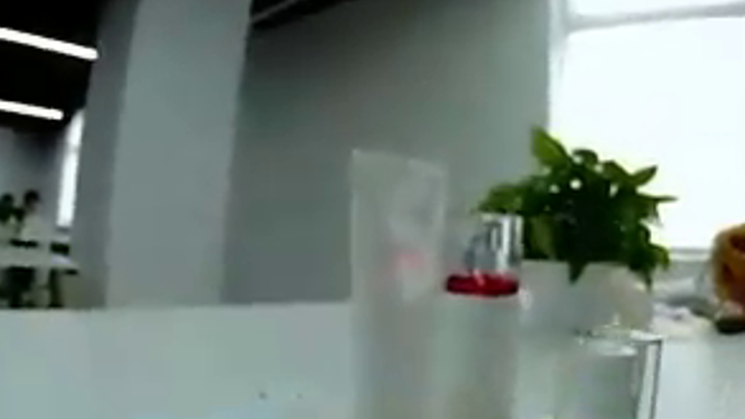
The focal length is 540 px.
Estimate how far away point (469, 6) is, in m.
2.859
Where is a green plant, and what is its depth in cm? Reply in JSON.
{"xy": [583, 206], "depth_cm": 92.3}
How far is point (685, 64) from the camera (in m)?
2.246
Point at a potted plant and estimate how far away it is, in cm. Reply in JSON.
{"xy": [596, 257], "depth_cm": 90.8}
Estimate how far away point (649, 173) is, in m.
0.938
